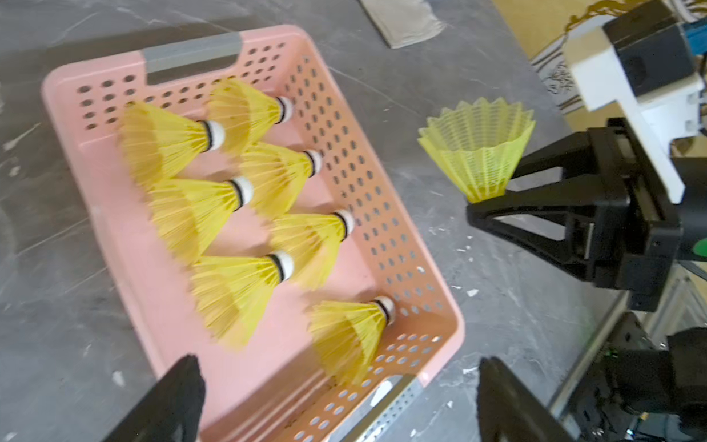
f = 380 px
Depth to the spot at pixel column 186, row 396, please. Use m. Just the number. 0.090
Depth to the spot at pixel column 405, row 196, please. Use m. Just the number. 0.447
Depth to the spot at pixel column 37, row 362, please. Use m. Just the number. 0.255
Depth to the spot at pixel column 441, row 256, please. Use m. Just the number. 0.451
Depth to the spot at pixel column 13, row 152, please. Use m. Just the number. 0.270
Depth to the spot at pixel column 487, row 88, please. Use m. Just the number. 0.588
